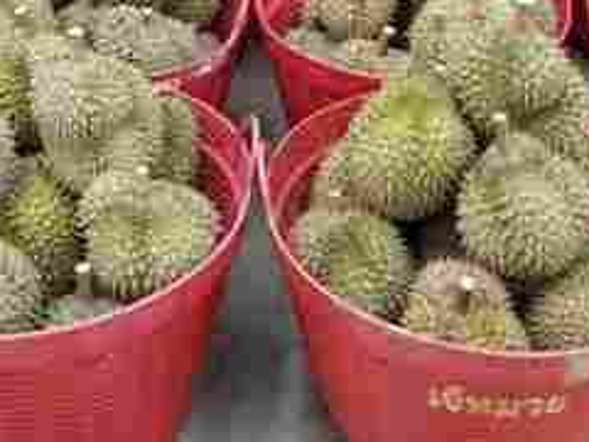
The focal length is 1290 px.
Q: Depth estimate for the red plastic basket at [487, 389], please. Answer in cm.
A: 163.0 centimetres
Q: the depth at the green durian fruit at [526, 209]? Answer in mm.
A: 1681 millimetres
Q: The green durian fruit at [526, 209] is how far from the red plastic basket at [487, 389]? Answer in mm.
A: 235 millimetres
